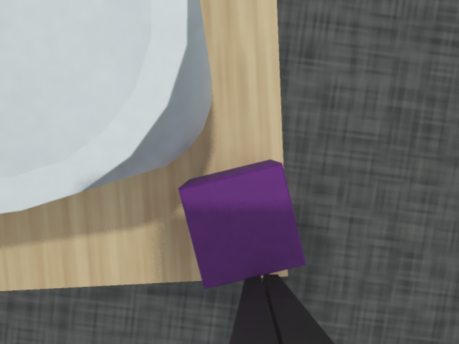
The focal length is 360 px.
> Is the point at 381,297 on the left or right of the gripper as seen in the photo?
Right, judging by the image.
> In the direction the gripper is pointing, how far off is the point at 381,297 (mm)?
Something like 28 millimeters.
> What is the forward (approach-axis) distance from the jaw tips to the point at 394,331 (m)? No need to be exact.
0.03 meters or so.
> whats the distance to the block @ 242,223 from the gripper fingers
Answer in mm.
The block @ 242,223 is 30 millimeters away.
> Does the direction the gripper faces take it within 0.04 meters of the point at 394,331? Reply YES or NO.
NO.
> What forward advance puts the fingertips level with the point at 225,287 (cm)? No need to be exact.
About 3 centimeters, forward only.
